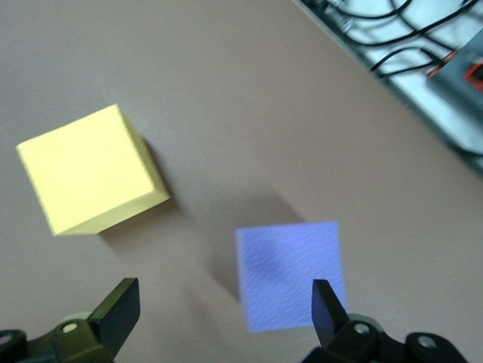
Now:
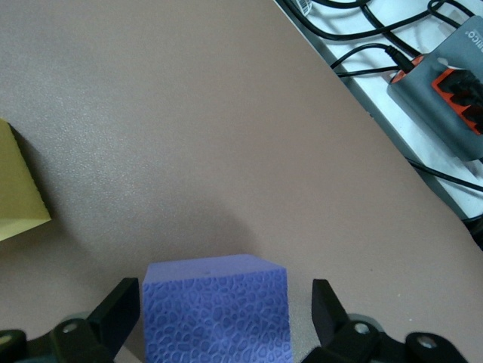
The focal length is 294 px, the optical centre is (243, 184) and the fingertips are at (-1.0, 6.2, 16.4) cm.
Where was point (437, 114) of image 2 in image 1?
[472, 101]
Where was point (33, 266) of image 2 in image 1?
[161, 228]
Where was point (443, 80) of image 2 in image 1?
[475, 71]
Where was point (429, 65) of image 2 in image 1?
[461, 59]
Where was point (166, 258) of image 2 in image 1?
[247, 225]
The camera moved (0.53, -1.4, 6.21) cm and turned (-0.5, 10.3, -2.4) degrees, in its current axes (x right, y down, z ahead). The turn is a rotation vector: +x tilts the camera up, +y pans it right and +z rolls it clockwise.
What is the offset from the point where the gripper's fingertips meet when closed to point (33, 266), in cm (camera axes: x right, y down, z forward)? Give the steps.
Match in image 1: (161, 228)
Lens distortion: small
Corrected for the turn = (161, 228) rotated by (0.5, -10.3, 2.4) degrees = (99, 224)
Parallax in x = 99 - 33 = 66 px
Pixels from centre = 99 - 243 = -144 px
Depth = (focal length × move right - pixels from centre × move ahead) / parallax = (294 × 0.53 - (-144) × 6.21) / 66 = (155.82 - (-894.24)) / 66 = 1050.06 / 66 = 15.9 cm
Right of the camera ≈ -11.5 cm
Down from the camera ≈ 4.5 cm
Offset = (right, down, depth) - fingertips = (-11.5, 4.5, 15.9) - (-1.0, 6.2, 16.4) = (-10.5, -1.7, -0.5) cm
If I closed now, would that point be between the fingertips? no
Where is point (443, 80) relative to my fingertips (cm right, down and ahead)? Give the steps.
Match in image 1: (475, 71)
Lens distortion: small
Corrected for the turn = (475, 71) rotated by (0.5, -10.3, 2.4) degrees = (404, 89)
Parallax in x = 404 - 443 = -39 px
Pixels from centre = 404 - 243 = 161 px
Depth = (focal length × move right - pixels from centre × move ahead) / parallax = (294 × 0.53 - 161 × 6.21) / (-39) = (155.82 - 999.81) / (-39) = -843.99 / (-39) = 21.6 cm
Right of the camera ≈ 14.9 cm
Down from the camera ≈ -7.8 cm
Offset = (right, down, depth) - fingertips = (14.9, -7.8, 21.6) - (-1.0, 6.2, 16.4) = (15.9, -14.0, 5.2) cm
If I closed now, would that point be between the fingertips? no
